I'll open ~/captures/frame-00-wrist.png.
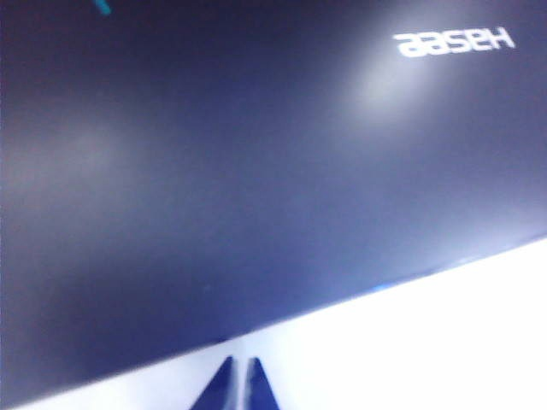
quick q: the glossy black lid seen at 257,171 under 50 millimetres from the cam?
No.
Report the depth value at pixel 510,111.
Roughly 131 millimetres.
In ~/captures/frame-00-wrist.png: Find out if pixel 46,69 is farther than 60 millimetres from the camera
Yes.
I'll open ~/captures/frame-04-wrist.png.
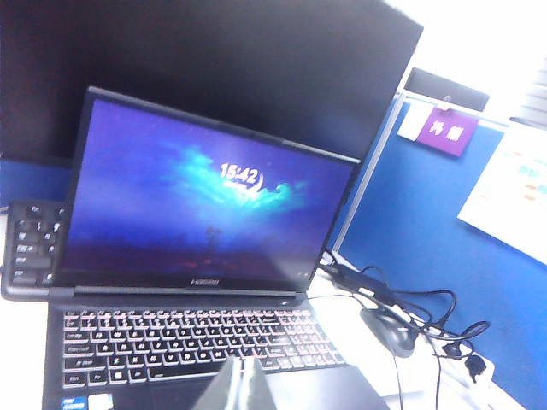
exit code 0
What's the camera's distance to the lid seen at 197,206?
Roughly 479 millimetres from the viewpoint.
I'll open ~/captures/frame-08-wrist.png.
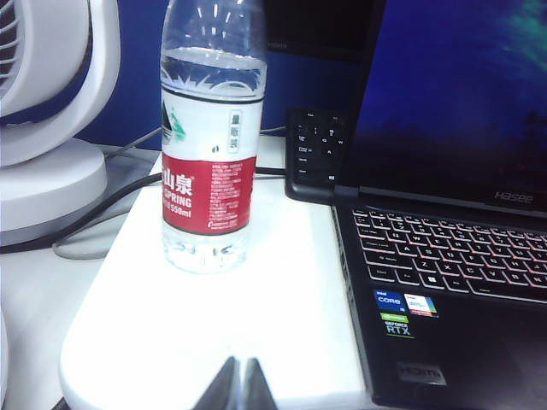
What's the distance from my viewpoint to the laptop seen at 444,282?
Roughly 286 millimetres from the viewpoint.
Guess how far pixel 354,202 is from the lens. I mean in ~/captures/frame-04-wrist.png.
The camera is 1048 millimetres from pixel 354,202.
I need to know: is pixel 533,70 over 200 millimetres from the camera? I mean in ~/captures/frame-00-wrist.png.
No.
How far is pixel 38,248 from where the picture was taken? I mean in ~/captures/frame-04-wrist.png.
481 millimetres, roughly.
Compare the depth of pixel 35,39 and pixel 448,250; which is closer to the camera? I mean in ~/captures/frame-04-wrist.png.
That would be pixel 35,39.
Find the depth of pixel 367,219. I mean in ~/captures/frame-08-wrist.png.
Maybe 355 millimetres.
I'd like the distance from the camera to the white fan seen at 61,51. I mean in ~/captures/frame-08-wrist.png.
333 millimetres from the camera.
